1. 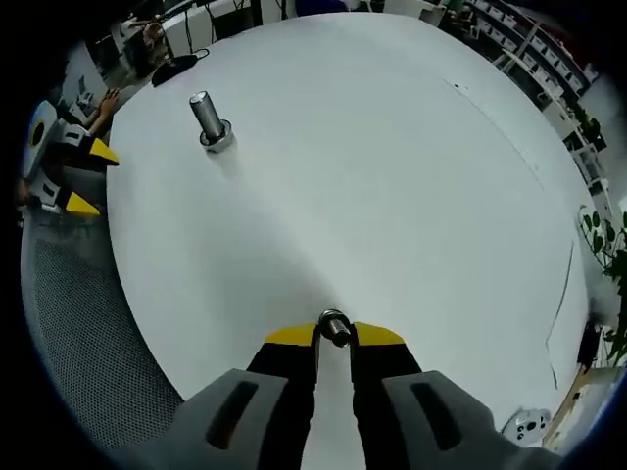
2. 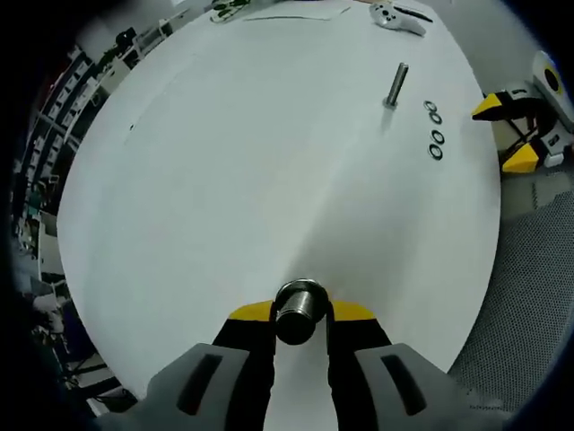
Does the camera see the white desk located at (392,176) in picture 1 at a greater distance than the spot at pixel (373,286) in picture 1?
yes
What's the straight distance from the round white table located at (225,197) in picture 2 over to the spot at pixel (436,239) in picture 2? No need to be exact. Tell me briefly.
Somewhere around 0.20 metres.
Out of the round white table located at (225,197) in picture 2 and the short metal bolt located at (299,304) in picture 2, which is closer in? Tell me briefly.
Looks like the short metal bolt.
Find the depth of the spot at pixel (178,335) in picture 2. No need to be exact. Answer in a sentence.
That's 0.14 metres.
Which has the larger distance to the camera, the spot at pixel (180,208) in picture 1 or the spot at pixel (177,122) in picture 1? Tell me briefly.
Probably the spot at pixel (177,122) in picture 1.
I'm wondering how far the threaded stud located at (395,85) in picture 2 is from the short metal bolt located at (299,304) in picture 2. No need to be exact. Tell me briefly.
Looks like 0.21 metres.
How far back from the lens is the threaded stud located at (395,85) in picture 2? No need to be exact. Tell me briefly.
Depth: 0.14 metres.
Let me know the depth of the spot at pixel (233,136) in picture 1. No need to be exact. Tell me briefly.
Estimated at 0.19 metres.
